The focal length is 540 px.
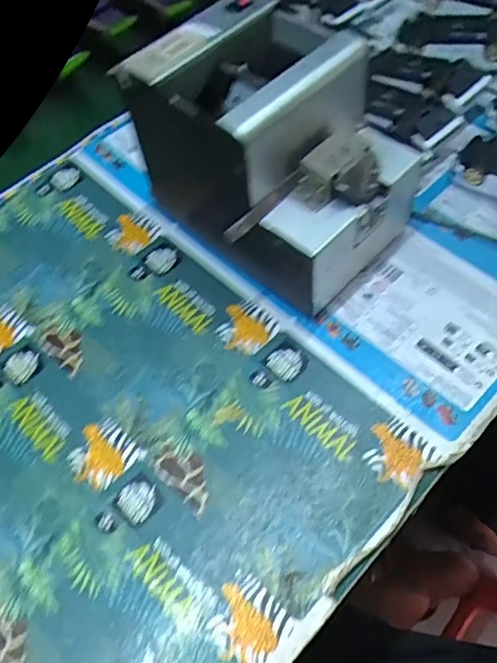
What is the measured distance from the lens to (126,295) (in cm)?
44.4

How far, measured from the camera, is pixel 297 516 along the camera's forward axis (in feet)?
1.126

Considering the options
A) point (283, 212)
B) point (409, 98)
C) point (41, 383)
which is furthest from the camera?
point (409, 98)

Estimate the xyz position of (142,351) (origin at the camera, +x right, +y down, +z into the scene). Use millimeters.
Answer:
(-82, 15, 418)

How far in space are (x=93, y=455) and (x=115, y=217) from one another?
0.731 ft

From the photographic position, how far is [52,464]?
0.375 meters

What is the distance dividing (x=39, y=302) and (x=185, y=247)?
129 mm

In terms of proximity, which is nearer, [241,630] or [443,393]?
[241,630]

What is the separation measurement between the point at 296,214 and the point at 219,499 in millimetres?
196

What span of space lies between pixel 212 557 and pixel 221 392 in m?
0.111

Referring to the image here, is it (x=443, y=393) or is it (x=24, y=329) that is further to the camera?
(x=24, y=329)

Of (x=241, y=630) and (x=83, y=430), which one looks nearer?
(x=241, y=630)

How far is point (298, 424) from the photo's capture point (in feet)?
1.228

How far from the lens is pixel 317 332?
1.357 feet

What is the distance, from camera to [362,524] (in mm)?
337

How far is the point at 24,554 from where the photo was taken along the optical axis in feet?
1.132

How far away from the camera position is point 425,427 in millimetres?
365

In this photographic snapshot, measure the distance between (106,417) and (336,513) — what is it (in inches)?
6.82

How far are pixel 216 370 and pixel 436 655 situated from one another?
34.8 cm

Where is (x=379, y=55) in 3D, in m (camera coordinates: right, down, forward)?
(0.141, -0.296, 0.580)

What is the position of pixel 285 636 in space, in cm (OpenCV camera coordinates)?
(2.1, 17.5, 31.1)

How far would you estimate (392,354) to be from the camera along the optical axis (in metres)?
0.397

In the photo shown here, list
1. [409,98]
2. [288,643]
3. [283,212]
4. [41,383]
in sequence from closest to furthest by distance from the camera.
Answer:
[288,643]
[283,212]
[41,383]
[409,98]
